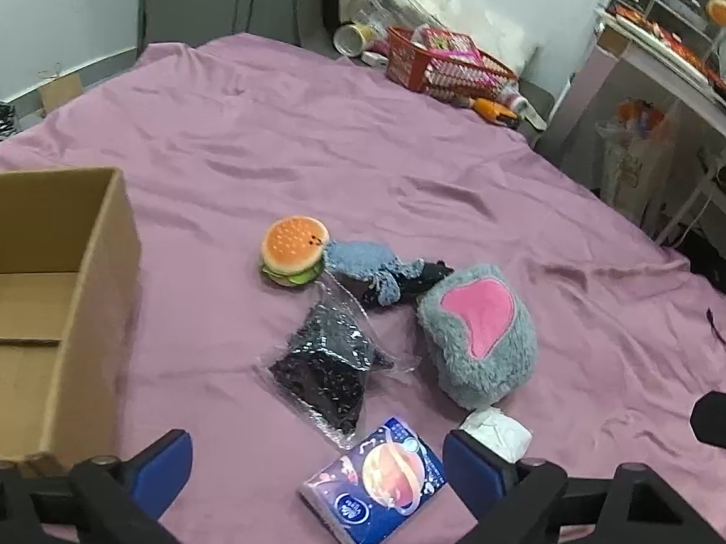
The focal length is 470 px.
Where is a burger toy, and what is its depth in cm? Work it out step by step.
Pixel: (293, 250)
Edges: (260, 245), (324, 257)
Size in the image = sqrt((324 - 260)^2 + (257 - 245)^2) = 65 px
Real size ≈ 4.7 cm
Depth = focal length * real size / size in the image = 470 * 4.7 / 65 = 34.0 cm
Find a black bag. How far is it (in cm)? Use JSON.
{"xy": [324, 364], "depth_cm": 27.1}
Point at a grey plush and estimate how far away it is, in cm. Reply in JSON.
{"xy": [479, 334], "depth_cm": 26.1}
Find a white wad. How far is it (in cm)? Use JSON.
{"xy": [497, 430], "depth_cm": 26.1}
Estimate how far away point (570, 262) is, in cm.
38.3
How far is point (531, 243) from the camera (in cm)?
38.8
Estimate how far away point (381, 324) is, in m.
0.325
